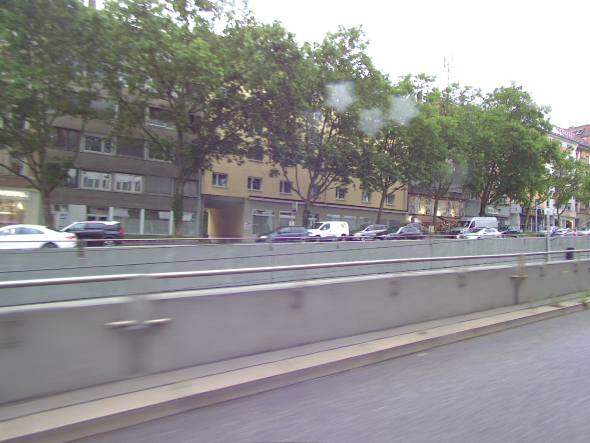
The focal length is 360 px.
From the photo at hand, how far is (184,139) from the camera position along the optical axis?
2803 centimetres

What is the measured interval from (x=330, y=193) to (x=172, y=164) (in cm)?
1812

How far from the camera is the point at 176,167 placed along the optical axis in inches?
1113

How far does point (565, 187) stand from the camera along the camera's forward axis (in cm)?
5876

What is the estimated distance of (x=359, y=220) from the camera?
45.3 metres

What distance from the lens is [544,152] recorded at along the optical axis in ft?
136

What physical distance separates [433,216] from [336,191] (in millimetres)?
12493

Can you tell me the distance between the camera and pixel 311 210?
42.0 metres

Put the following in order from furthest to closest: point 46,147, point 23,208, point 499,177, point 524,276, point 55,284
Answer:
1. point 499,177
2. point 23,208
3. point 46,147
4. point 55,284
5. point 524,276

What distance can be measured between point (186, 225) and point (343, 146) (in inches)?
649

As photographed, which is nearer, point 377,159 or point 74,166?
point 74,166

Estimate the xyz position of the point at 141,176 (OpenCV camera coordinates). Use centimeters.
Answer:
(-1388, -393, 3251)

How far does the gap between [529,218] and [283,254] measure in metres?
65.7

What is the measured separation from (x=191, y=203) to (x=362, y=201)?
21.2 meters

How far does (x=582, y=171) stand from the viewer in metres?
61.4

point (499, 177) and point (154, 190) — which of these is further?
point (499, 177)

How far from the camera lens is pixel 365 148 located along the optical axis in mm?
31708

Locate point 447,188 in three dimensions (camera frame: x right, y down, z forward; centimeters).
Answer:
(1894, -387, 4565)

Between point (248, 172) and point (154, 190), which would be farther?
point (248, 172)

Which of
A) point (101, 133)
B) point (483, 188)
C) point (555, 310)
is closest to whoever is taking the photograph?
point (555, 310)

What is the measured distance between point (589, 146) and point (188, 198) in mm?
83938

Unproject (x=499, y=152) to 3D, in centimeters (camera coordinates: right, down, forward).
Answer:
(2462, -796, 4434)

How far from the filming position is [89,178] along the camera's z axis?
30688mm
